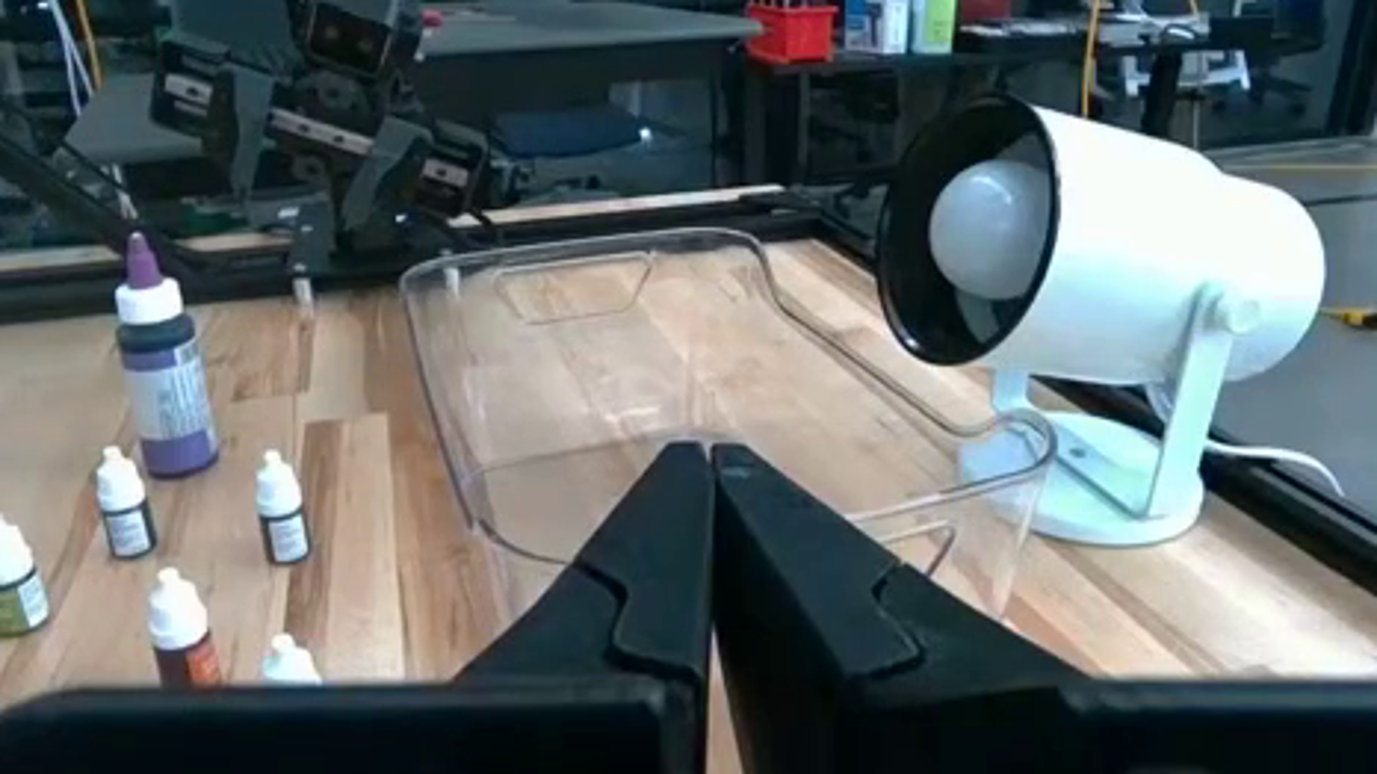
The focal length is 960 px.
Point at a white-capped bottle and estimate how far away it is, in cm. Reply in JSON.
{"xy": [119, 480], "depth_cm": 40.0}
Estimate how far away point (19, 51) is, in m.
2.70
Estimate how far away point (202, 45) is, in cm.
51.1
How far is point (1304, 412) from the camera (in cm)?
230.2
